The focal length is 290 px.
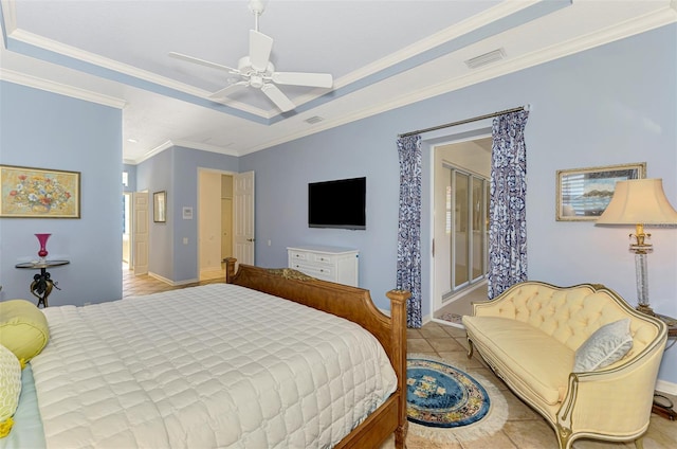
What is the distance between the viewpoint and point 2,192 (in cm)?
305

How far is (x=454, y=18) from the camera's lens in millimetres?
2391

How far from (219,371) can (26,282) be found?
143 inches

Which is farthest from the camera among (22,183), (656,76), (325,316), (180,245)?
(180,245)

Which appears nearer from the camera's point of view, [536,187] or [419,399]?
[419,399]

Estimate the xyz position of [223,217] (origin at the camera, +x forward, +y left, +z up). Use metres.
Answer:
(7.82, 3.11, 0.19)

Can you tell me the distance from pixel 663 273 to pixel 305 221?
4064 mm

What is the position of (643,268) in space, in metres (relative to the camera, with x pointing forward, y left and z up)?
(2.00, -2.11, -0.30)

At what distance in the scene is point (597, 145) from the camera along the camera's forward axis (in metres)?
2.38

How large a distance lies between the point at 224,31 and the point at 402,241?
2.81 metres

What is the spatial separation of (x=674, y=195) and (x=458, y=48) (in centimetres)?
197

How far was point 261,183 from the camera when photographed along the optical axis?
18.9 ft

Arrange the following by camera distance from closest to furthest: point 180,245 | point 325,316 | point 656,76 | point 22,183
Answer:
point 325,316 → point 656,76 → point 22,183 → point 180,245

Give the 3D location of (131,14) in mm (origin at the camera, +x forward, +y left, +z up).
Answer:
(2371, 1698, 1724)

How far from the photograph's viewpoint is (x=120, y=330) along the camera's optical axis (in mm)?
1616

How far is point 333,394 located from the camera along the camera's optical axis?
1.36 meters

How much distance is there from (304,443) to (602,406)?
1546mm

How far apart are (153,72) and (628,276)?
196 inches

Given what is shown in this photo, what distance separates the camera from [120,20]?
2441mm

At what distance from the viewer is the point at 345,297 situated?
1.92 metres

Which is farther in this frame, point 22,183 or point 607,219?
point 22,183

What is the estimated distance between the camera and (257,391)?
1.13 meters
